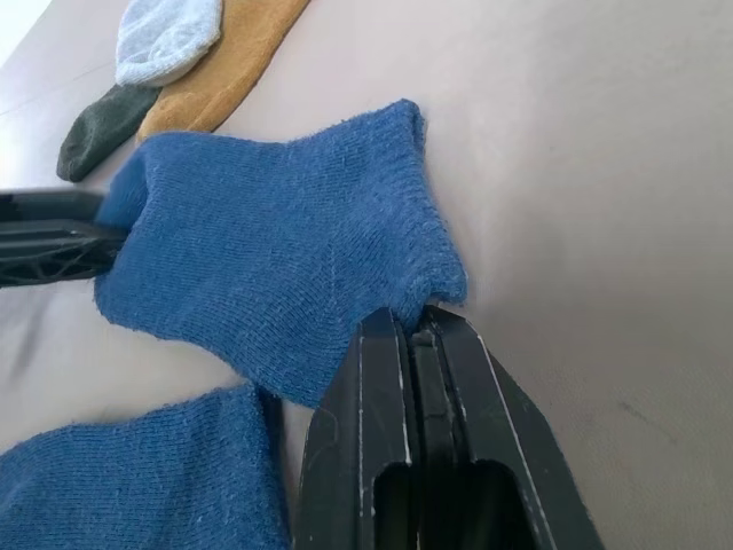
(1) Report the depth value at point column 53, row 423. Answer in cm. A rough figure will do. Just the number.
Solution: 16
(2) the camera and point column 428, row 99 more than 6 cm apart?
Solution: Yep.
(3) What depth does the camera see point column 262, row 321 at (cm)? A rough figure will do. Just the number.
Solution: 12
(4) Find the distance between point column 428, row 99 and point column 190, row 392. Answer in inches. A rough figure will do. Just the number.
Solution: 4
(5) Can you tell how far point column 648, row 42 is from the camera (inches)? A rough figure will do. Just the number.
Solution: 4
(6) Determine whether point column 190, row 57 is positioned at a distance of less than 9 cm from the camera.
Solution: Nope.
